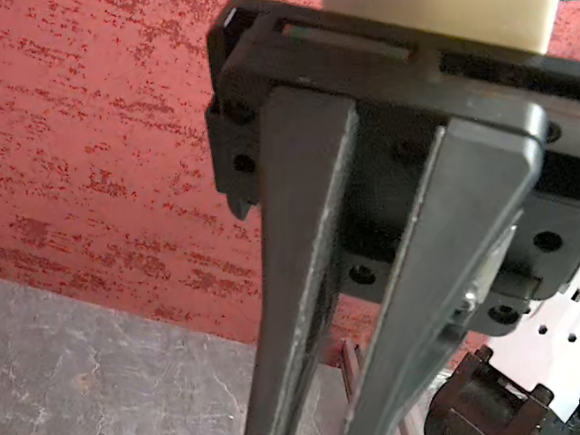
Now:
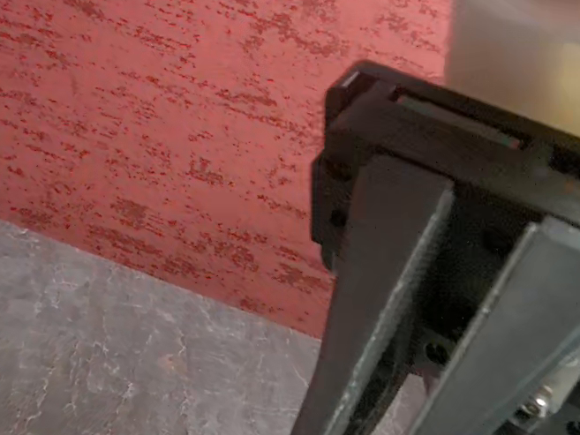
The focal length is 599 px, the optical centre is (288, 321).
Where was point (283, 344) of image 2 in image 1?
[201, 351]
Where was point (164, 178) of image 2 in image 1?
[64, 193]
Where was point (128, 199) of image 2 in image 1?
[27, 217]
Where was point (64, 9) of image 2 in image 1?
out of view
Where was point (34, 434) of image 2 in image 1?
out of view
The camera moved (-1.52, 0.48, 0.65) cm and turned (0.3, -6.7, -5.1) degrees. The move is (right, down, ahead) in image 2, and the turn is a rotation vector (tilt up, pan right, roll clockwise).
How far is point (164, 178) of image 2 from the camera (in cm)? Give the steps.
Match in image 1: (64, 193)
Lens distortion: small, but non-square pixels can throw off triangulation
Depth by eye ≈ 68.6 cm
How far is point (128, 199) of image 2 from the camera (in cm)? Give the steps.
Match in image 1: (27, 217)
Lens distortion: small, but non-square pixels can throw off triangulation
Depth by eye ≈ 70.2 cm
